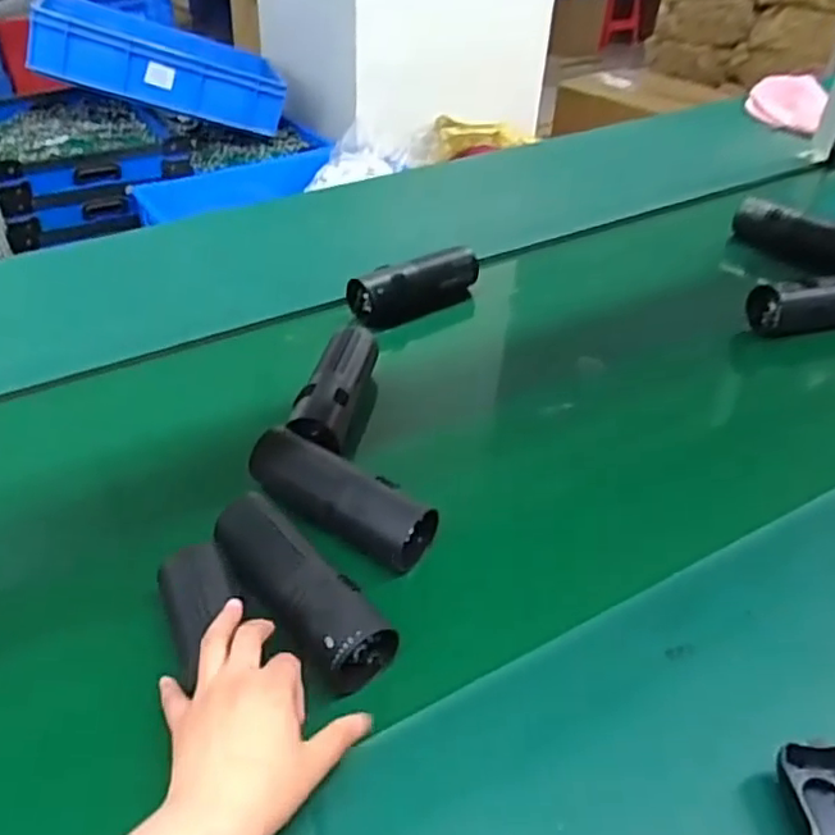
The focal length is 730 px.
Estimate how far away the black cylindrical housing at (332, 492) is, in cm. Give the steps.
Edges: (254, 446), (428, 548)
Real size ≈ 16.6 cm
Size in pixels = √((428 − 254)² + (548 − 446)²) = 202 px
Distance = focal length × real size / size in pixels = 730 × 16.6 / 202 = 60.0 cm
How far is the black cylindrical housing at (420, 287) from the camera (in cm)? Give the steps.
Edges: (350, 310), (479, 261)
Real size ≈ 17.3 cm
Size in pixels = √((479 − 350)² + (310 − 261)²) = 138 px
Distance = focal length × real size / size in pixels = 730 × 17.3 / 138 = 91.5 cm
